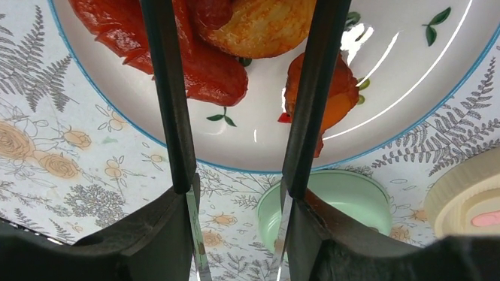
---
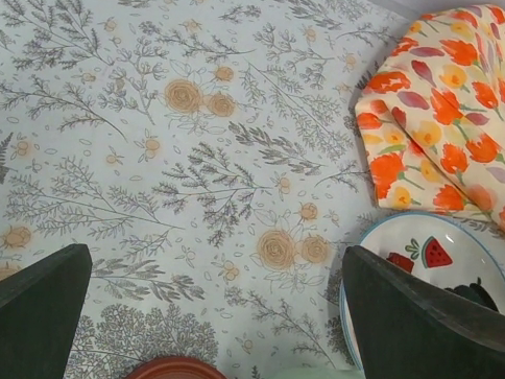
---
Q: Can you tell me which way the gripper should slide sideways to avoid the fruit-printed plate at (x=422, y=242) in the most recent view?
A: left
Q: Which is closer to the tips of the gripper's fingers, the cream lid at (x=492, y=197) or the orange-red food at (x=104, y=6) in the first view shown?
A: orange-red food
